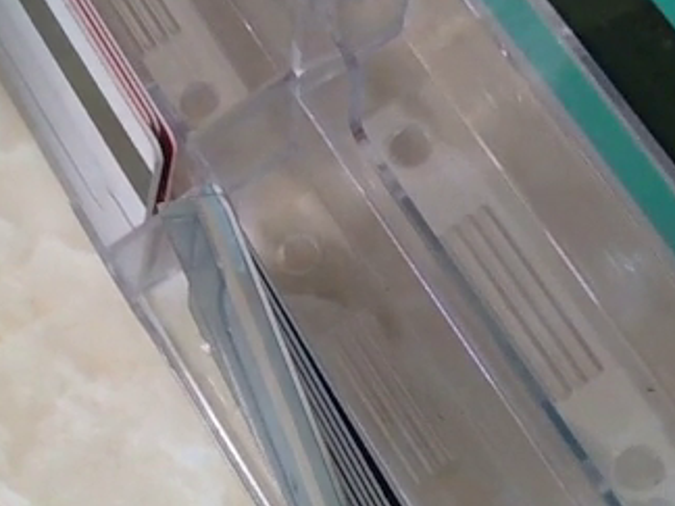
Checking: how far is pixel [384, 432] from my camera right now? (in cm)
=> The depth is 17.0 centimeters.
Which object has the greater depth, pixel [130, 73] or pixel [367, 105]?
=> pixel [367, 105]
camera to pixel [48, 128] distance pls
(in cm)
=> Its depth is about 17.8 centimeters.
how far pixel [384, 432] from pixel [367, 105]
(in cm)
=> 7.2 centimeters or so.
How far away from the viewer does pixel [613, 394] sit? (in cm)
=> It's roughly 16.7 centimeters from the lens.
